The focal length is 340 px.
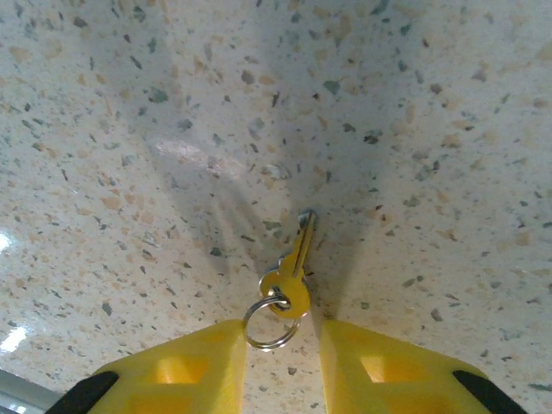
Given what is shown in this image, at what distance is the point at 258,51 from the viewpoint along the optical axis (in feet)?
0.208

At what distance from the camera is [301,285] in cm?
8.0

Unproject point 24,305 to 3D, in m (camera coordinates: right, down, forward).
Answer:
(-0.089, 0.034, 0.118)

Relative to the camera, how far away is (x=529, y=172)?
0.063m

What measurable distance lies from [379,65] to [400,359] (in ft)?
0.194

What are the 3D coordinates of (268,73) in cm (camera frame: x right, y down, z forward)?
(-0.2, -2.6, 6.5)

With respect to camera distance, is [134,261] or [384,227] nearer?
[384,227]

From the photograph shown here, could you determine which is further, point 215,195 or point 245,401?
point 245,401

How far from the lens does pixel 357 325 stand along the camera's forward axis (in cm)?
8.8

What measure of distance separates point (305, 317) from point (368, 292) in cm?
1.9

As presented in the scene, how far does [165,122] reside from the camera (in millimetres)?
74

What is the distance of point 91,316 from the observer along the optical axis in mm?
112

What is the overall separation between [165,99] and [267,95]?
0.074ft

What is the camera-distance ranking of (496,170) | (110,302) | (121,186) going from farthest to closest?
(110,302) > (121,186) > (496,170)

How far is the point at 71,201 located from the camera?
0.091 metres

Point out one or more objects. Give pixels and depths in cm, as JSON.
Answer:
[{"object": "small yellowish metal key", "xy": [297, 259], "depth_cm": 7.9}]

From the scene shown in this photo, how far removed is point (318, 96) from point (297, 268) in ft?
0.126

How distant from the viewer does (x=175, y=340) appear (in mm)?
78
